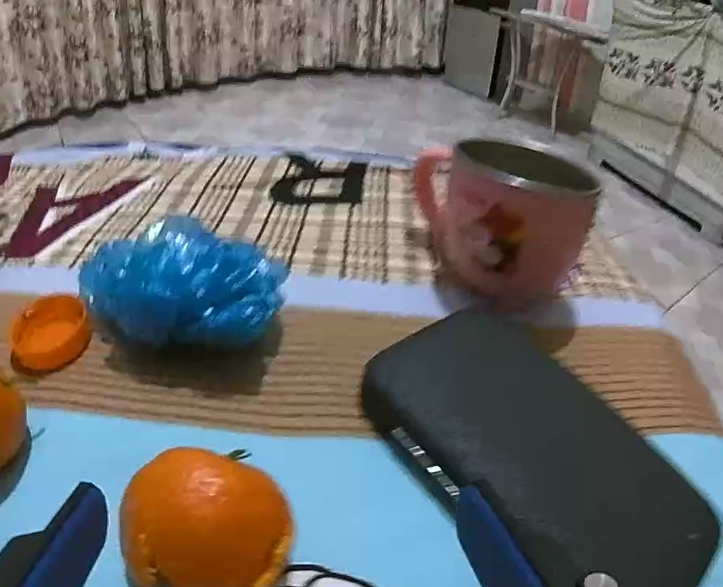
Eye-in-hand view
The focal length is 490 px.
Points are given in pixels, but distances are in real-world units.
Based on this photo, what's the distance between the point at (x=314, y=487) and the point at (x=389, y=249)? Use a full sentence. As the crow flies, the point at (x=314, y=487) to the point at (x=389, y=249) is 15.6 centimeters.
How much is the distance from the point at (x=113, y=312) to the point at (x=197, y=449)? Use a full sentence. The distance from the point at (x=113, y=312) to the point at (x=197, y=449) is 9.0 centimeters.
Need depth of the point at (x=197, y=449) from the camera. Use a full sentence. The picture puts the point at (x=197, y=449) at a depth of 12.4 centimeters.
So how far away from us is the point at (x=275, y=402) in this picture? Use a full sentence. Relative to the camera, the point at (x=275, y=402) sits at a depth of 18.4 centimeters.
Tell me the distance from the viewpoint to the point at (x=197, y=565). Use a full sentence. The point at (x=197, y=565) lies at roughly 10.7 centimeters from the camera.
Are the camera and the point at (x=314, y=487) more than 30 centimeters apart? no
